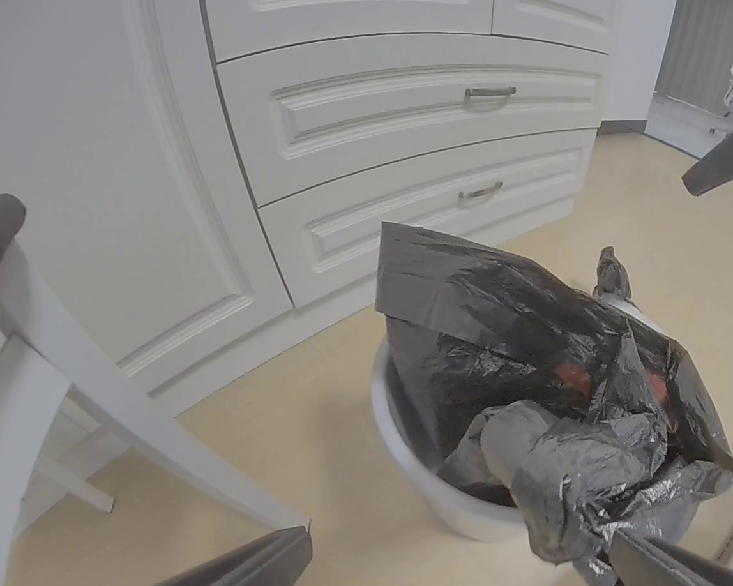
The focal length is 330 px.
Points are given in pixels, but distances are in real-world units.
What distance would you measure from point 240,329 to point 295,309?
96 mm

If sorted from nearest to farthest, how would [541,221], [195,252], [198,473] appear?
1. [198,473]
2. [195,252]
3. [541,221]

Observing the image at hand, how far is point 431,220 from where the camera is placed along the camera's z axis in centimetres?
61.4

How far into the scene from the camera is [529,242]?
2.481 feet

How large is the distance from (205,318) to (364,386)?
26.5cm

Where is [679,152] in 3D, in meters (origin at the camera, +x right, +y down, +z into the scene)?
(1.815, -1.019, 1.442)

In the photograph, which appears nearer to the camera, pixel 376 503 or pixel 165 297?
pixel 376 503

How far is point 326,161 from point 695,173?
427 millimetres

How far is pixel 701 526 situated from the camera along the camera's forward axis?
0.219m

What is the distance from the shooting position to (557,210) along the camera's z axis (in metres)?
0.805

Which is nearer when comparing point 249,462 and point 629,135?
point 249,462

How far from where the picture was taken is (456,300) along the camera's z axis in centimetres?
16.9

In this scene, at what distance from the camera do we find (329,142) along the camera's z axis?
17.77 inches

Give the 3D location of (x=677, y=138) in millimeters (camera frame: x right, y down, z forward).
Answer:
(2142, -1319, 1713)

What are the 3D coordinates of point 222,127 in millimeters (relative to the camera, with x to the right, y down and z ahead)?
(-172, -193, 379)

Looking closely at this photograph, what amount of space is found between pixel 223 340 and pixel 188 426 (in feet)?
0.559

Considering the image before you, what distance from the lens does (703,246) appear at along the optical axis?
69.2 centimetres

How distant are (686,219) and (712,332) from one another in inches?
24.16

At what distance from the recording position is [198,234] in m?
0.430

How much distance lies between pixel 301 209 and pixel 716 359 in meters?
0.801

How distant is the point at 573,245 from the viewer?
0.734 metres

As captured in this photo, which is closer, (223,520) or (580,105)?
(223,520)

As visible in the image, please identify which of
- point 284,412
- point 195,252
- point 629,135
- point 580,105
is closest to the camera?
point 195,252
